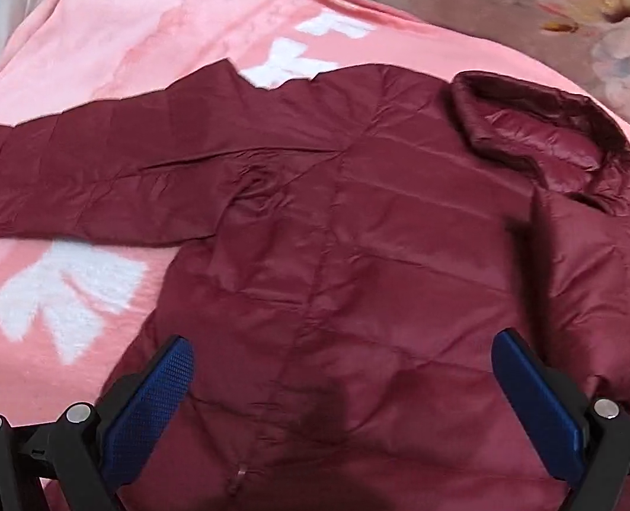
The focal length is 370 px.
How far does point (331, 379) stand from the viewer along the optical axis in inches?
6.71

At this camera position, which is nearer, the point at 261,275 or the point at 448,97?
the point at 261,275

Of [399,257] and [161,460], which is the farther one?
[399,257]

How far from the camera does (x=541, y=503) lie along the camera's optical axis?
12.6cm

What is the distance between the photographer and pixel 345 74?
33.2cm

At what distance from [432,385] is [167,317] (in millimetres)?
140

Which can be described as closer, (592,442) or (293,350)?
(592,442)

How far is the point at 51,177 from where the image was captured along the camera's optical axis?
0.222 meters

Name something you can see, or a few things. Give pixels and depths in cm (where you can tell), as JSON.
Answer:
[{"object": "pink blanket", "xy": [44, 38]}, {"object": "maroon jacket", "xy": [370, 257], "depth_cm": 21.5}]

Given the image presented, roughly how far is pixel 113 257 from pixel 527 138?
0.392m

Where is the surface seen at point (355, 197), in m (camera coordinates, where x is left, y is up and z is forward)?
(-0.027, 0.039, 0.242)

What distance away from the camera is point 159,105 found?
0.898 feet

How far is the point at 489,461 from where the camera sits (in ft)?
0.470

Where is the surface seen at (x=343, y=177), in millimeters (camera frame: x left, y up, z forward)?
(-20, 54, 250)

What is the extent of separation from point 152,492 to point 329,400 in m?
0.096

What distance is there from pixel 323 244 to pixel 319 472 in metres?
0.128

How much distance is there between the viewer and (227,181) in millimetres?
225

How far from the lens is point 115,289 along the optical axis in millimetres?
196
